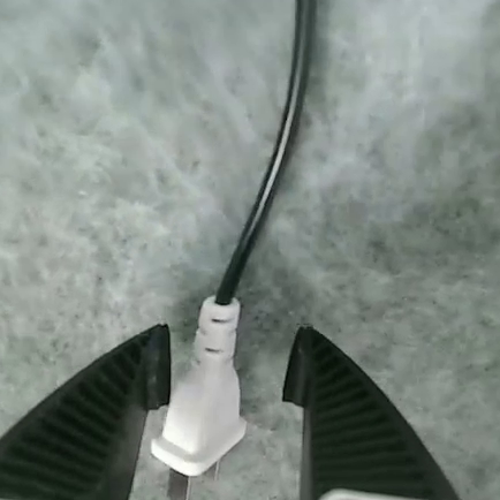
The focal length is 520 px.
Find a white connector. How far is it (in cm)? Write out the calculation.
Pixel: (204, 424)
Endpoints: (174, 388), (238, 411)
Size in the image = √((238 − 174)² + (411 − 388)²) = 68 px
Real size ≈ 1.7 cm
Depth = focal length × real size / size in the image = 520 × 1.7 / 68 = 13.0 cm
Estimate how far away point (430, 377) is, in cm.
13.1
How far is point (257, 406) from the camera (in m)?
0.14
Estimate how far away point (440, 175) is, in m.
0.11
